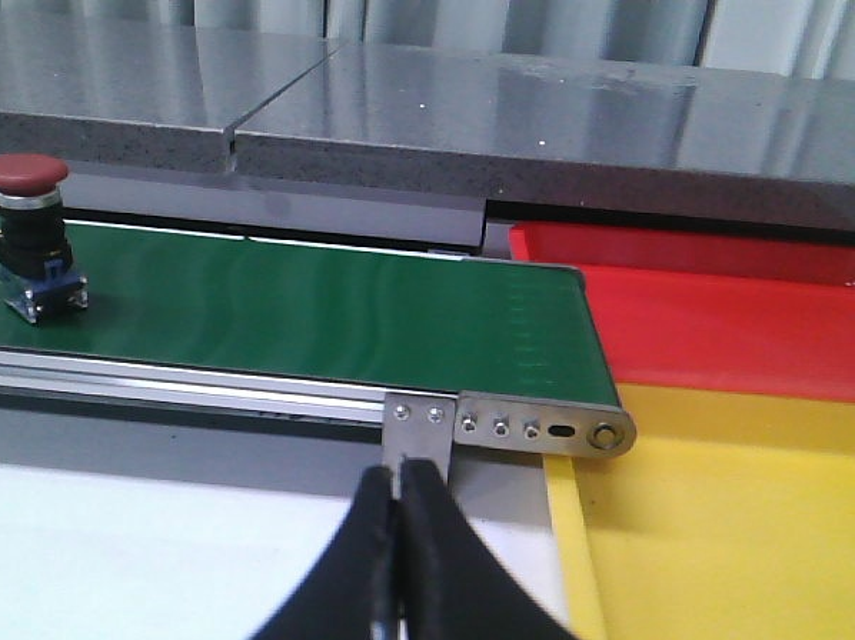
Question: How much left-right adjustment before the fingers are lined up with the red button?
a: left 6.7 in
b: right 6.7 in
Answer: a

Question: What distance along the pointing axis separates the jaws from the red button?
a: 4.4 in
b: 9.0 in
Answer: b

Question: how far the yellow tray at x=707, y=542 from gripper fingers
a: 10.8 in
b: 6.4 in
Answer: a

